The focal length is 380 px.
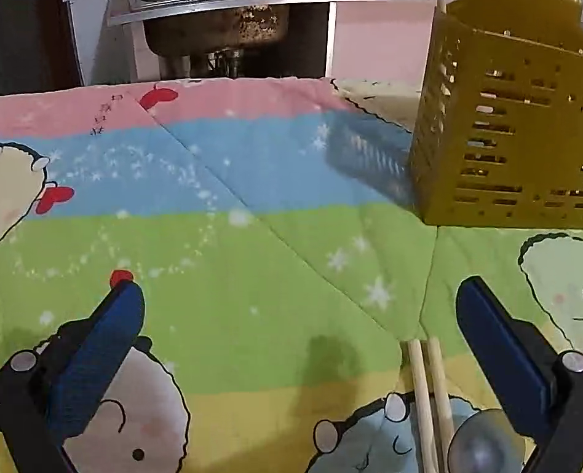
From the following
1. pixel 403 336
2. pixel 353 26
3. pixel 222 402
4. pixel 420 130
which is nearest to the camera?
pixel 222 402

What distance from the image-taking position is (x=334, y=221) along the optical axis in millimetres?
237

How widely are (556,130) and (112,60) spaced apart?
152.7cm

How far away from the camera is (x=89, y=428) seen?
0.137 metres

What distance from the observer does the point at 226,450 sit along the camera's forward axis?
0.140m

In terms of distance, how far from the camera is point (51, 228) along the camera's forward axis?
0.720 feet

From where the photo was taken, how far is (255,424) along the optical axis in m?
0.149

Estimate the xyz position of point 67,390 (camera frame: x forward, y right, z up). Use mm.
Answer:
(68, -48, -36)

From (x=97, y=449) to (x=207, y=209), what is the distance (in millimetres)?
160

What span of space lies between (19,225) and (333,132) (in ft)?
0.843

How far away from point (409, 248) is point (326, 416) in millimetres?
115

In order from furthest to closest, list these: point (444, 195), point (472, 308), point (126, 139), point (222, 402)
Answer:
1. point (126, 139)
2. point (444, 195)
3. point (222, 402)
4. point (472, 308)

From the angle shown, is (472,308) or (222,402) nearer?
(472,308)

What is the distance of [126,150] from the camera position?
283mm

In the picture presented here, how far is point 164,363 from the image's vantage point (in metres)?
0.166

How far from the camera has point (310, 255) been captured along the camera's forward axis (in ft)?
0.717

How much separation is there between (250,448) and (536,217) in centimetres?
23.2

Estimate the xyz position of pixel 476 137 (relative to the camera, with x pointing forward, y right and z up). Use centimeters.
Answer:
(19.6, 10.7, 5.4)

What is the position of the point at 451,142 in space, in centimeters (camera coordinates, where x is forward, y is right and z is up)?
(20.1, 9.3, 5.2)

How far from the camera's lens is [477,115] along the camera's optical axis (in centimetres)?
18.6

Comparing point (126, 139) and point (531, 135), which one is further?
point (126, 139)

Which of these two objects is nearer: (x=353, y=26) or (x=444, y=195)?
(x=444, y=195)

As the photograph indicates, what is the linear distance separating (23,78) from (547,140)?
1672 mm
